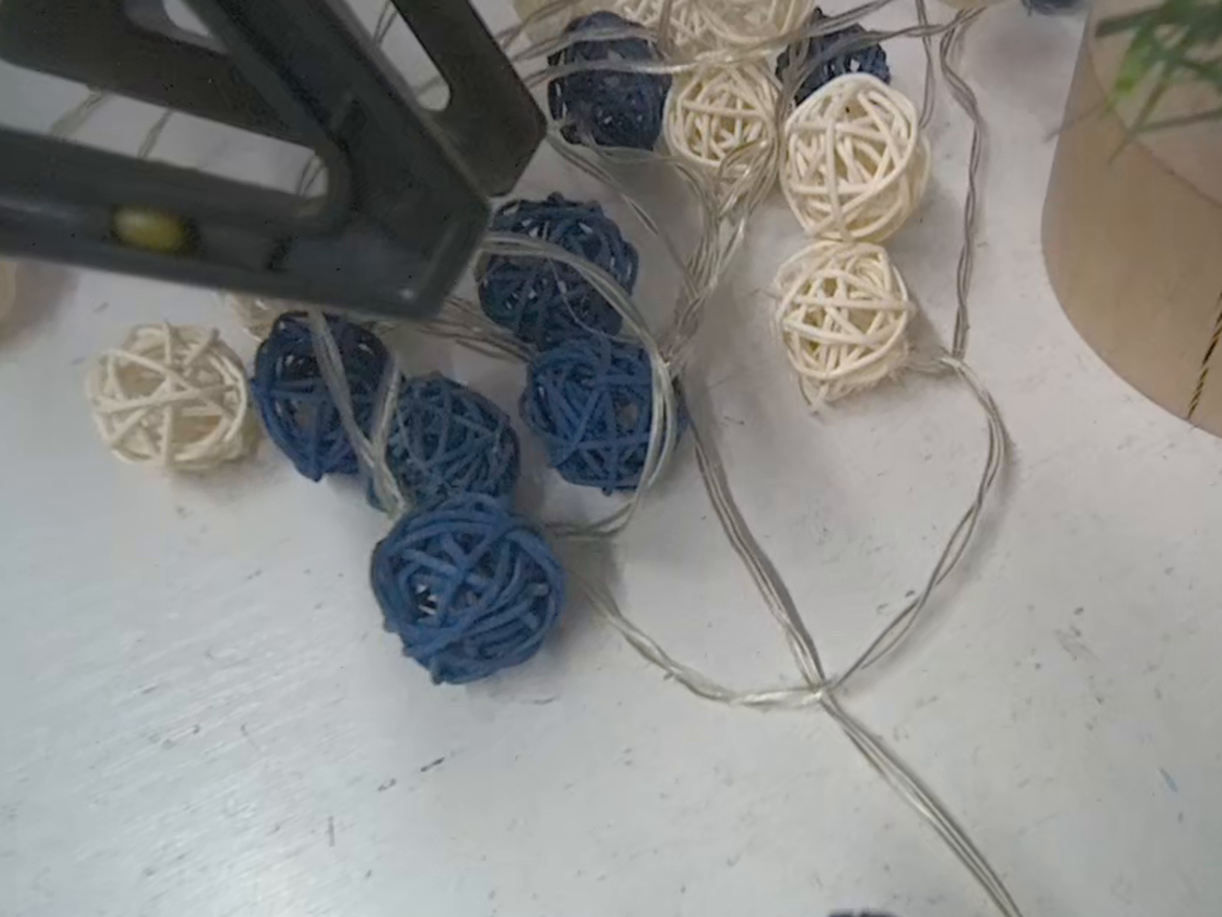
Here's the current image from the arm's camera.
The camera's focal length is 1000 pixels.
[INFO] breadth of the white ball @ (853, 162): 31 mm.
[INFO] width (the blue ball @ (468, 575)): 29 mm.
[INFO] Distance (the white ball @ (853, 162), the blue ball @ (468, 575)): 112 mm.
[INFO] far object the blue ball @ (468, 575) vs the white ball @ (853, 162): The white ball.
